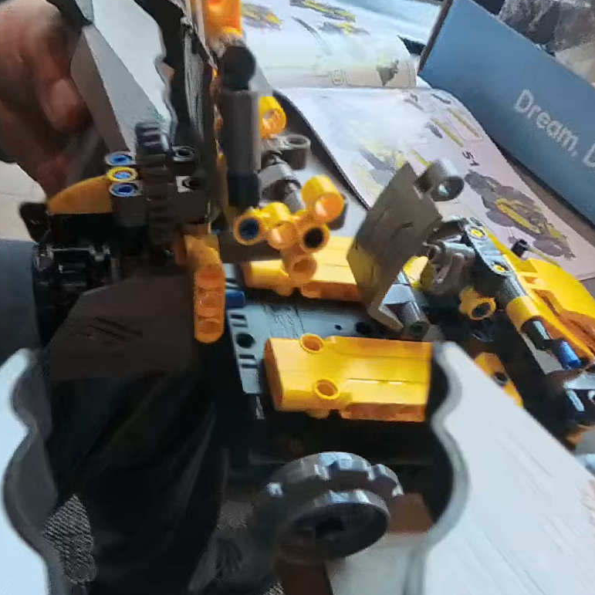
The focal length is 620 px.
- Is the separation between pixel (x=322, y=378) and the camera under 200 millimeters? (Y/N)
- Y.
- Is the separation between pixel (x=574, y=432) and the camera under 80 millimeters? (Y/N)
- N.
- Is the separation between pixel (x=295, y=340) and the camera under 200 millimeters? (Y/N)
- Y.
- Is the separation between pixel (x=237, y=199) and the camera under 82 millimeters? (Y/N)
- N.
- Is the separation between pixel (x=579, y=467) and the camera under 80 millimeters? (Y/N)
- N.
